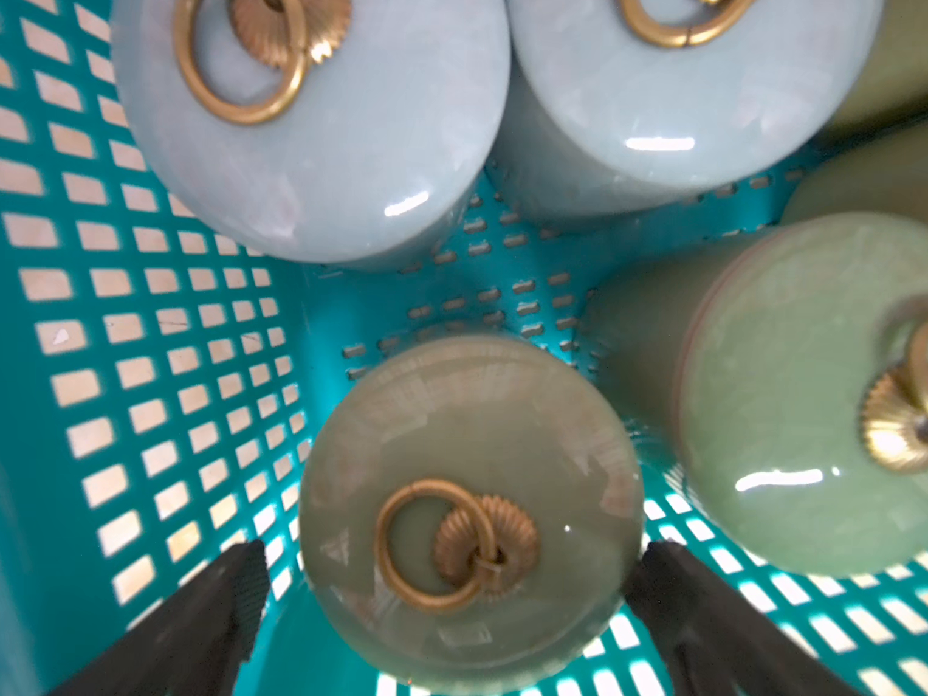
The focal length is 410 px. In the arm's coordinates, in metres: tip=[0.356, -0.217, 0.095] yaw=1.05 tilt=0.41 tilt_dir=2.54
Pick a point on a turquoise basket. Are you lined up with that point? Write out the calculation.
Turquoise basket: pixel (110, 371)
Where the gripper would land: (450, 564)
Offset right in the picture ≈ -0.079 m
Offset up in the picture ≈ 0.042 m
Picture right, in the arm's axes = (cos(yaw), sin(yaw)) = (cos(1.05), sin(1.05)) = (0.498, 0.867)
Picture up, in the arm's axes = (-sin(yaw), cos(yaw)) = (-0.867, 0.498)
Move = offset right × picture right + offset up × picture up = -0.079 × (0.498, 0.867) + 0.042 × (-0.867, 0.498) = (-0.076, -0.048) m
Target = tip + move = (0.356, -0.217) + (-0.076, -0.048) = (0.280, -0.265) m
Distance to move = √((-0.076)² + (-0.048)²) = 0.090 m
Lined up (within 0.02 m)? 0.090 ≥ 0.02, so no
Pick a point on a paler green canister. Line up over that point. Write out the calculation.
Paler green canister: pixel (803, 351)
Where the gripper would land: (450, 564)
Offset right in the picture ≈ 0.073 m
Offset up in the picture ≈ 0.048 m
Picture right, in the arm's axes = (cos(yaw), sin(yaw)) = (cos(1.05), sin(1.05)) = (0.498, 0.867)
Picture up, in the arm's axes = (-sin(yaw), cos(yaw)) = (-0.867, 0.498)
Move = offset right × picture right + offset up × picture up = 0.073 × (0.498, 0.867) + 0.048 × (-0.867, 0.498) = (-0.005, 0.087) m
Target = tip + move = (0.356, -0.217) + (-0.005, 0.087) = (0.351, -0.130) m
Distance to move = √((-0.005)² + 0.087²) = 0.087 m
Lined up before moving (within 0.02 m)? 0.087 ≥ 0.02, so no
